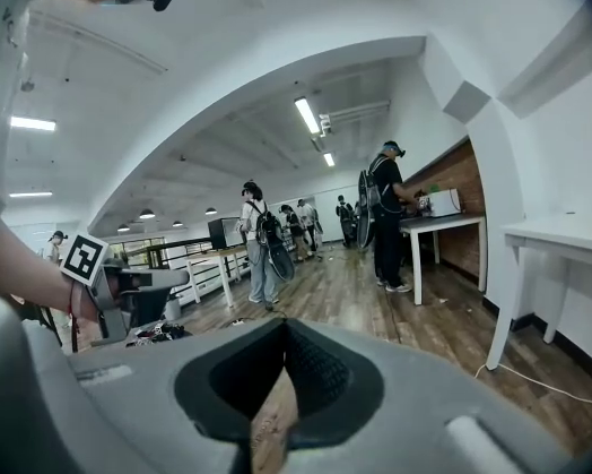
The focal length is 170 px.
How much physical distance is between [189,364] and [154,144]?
102.63 inches

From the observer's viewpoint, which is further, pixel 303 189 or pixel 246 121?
pixel 303 189

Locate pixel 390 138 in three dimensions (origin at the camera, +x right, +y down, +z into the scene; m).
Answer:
(2.041, -2.081, 3.089)

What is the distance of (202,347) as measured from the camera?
6.2 cm

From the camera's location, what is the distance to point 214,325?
1.72 metres

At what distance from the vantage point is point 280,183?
18.455 feet

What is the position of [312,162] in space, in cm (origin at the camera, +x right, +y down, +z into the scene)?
(56.7, -249.9, 540.7)

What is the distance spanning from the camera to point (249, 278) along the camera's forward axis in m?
3.58

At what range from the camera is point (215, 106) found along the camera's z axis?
4.234ft

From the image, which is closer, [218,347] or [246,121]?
[218,347]

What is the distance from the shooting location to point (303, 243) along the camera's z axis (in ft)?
14.57

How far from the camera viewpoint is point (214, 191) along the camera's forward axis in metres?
5.20

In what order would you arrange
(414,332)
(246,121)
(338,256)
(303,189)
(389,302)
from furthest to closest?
(303,189)
(338,256)
(246,121)
(389,302)
(414,332)

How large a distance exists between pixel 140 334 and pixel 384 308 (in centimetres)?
251.3

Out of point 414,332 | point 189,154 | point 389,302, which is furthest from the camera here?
point 189,154

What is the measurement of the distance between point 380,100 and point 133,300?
4125 millimetres

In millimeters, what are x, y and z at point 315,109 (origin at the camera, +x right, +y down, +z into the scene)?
(421, -2533, 2892)

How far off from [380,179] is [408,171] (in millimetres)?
1622

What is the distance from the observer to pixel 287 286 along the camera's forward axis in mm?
2766

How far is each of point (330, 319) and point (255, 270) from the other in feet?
3.57

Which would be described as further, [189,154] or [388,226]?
[189,154]

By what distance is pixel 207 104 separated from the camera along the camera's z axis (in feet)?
4.13

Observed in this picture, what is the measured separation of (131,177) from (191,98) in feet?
5.79
